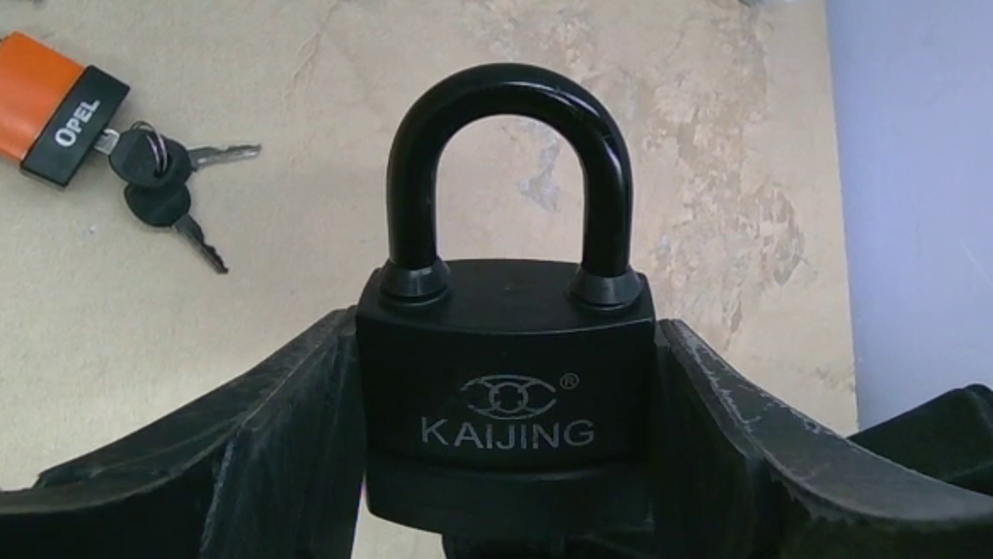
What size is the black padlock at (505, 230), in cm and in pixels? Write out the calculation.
Actual size: about 8.4 cm
Endpoints: (505, 63), (505, 537)
Apparent size = 537 - 63 = 474 px
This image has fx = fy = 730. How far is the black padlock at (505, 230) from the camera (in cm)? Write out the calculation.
Depth = focal length * actual size / apparent size = 730 * 8.4 / 474 = 12.9 cm
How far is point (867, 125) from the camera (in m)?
0.688
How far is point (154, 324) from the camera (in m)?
0.299
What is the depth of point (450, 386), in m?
0.124
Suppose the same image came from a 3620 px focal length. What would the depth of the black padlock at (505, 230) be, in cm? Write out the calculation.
Depth = focal length * actual size / apparent size = 3620 * 8.4 / 474 = 64.2 cm
